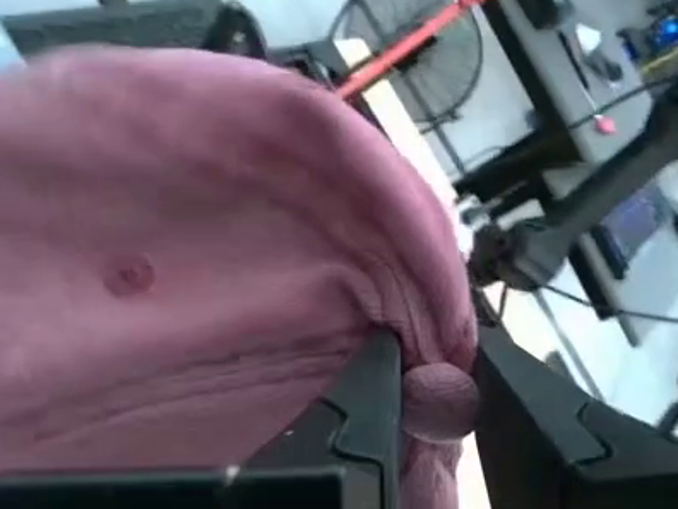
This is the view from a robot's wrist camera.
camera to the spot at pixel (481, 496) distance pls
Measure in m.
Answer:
0.659 m
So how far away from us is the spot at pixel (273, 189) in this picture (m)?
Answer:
0.120 m
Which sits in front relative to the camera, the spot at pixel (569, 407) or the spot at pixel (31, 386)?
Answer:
the spot at pixel (569, 407)
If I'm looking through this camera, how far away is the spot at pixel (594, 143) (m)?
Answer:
0.978 m
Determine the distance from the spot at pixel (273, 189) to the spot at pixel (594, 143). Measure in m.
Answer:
1.002 m
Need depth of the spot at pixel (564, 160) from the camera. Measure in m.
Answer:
0.982 m
